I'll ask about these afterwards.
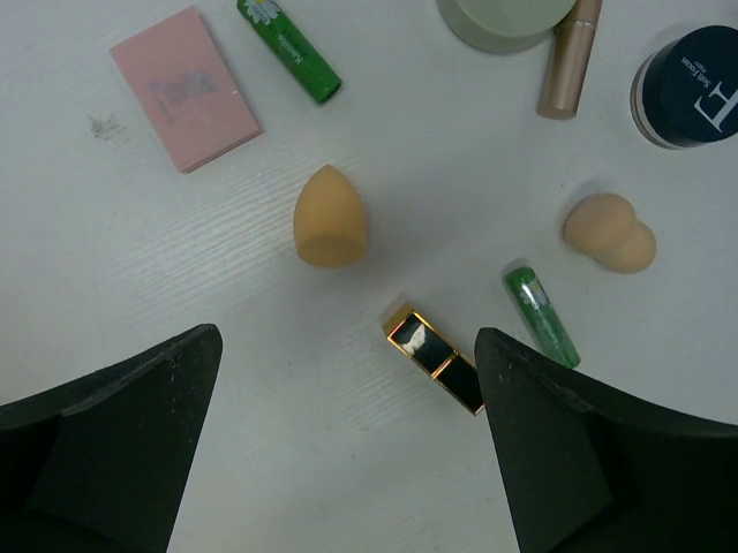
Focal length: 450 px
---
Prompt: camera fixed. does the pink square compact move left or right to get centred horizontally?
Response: Right

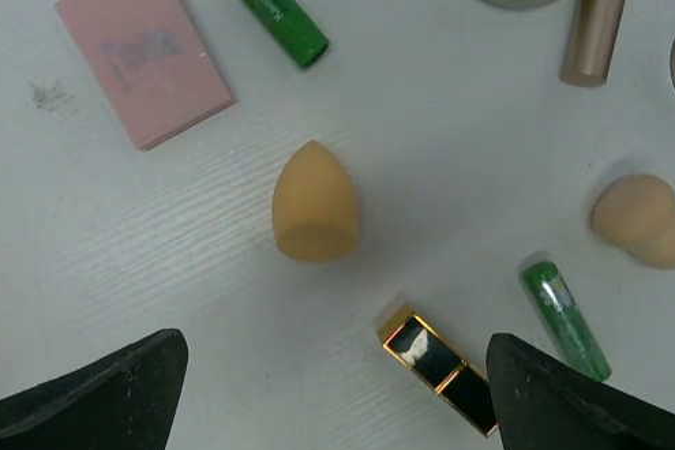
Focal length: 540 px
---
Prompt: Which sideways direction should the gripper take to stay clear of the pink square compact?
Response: Right

